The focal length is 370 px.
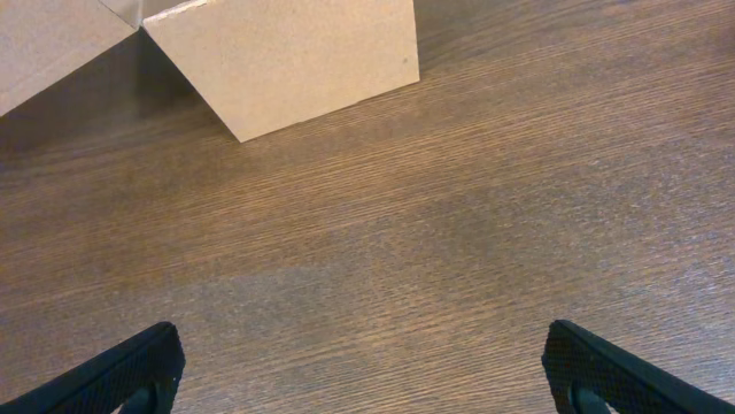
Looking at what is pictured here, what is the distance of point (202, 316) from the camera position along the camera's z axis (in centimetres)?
21.5

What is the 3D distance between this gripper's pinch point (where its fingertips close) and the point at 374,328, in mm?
105

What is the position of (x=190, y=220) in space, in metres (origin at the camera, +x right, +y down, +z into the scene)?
(-0.118, 0.008, 0.245)

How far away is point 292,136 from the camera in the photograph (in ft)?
0.848

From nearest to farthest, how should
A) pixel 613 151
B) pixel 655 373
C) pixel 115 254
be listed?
1. pixel 655 373
2. pixel 613 151
3. pixel 115 254

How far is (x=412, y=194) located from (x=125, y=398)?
0.174 m

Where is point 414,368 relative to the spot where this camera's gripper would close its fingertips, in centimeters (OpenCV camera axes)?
(2.3, 4.6, 8.9)

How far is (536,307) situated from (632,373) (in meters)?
0.126

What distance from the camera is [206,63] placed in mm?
203

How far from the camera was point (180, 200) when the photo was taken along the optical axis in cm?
25.3

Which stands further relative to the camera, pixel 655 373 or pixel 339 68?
pixel 339 68

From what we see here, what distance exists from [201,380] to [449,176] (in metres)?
0.180

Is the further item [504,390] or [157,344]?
[504,390]

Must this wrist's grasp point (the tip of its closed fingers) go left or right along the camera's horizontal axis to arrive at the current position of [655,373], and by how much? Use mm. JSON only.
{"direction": "right", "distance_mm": 52}

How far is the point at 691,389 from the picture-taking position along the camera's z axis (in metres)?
0.061

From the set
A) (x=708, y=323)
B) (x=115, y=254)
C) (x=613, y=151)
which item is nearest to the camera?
(x=708, y=323)

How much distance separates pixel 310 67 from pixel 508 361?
0.636 feet

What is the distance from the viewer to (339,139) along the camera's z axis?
250 millimetres

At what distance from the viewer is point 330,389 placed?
0.187 meters

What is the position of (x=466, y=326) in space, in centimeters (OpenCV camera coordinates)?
(4.9, 6.0, 18.8)

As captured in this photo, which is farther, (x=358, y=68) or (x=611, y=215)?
(x=358, y=68)

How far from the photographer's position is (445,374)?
0.594 ft

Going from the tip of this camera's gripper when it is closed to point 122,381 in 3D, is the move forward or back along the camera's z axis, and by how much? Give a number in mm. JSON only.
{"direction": "back", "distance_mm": 23}

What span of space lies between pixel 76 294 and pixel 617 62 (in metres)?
0.378

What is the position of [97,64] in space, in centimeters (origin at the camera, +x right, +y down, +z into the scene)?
(-24.6, -12.9, 33.3)

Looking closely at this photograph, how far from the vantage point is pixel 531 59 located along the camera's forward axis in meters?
0.249

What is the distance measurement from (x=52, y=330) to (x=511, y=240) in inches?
11.08
